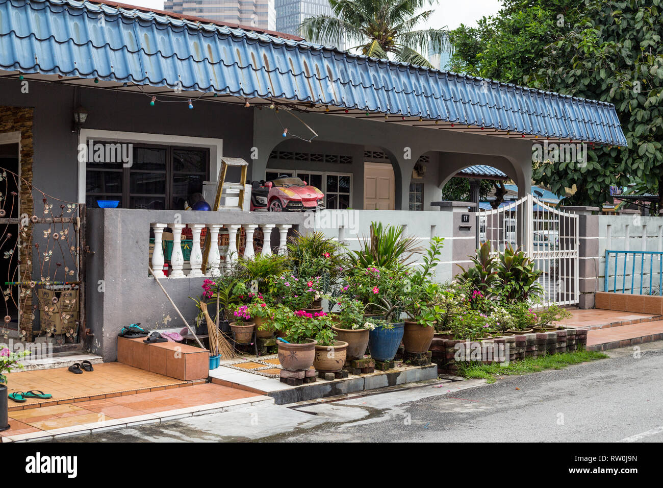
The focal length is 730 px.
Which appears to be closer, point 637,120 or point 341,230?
point 341,230

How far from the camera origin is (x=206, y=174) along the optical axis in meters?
11.5

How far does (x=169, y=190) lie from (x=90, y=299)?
3220 millimetres

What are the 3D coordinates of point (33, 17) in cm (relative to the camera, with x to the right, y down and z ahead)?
(-314, -238, 770)

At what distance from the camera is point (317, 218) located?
33.0ft

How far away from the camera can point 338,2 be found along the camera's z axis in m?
32.1

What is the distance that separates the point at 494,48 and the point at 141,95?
16.3 m

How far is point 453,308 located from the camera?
9.64 meters

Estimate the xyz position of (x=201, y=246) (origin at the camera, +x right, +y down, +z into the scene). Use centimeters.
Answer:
(-178, 3, 997)

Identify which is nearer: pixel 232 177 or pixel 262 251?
pixel 262 251

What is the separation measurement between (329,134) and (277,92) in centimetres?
281

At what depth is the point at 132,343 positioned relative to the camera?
824 cm

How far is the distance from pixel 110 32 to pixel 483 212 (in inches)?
283

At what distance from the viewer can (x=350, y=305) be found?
27.7 ft

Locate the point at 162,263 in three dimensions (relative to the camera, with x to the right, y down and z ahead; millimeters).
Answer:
(-2026, 230, 8789)

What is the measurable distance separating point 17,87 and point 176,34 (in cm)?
217

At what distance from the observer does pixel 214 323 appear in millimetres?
8891

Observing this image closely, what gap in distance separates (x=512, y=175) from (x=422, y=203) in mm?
2799

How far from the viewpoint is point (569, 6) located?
80.8 feet

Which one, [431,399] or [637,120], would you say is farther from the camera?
[637,120]

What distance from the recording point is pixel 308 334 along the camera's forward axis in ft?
25.5
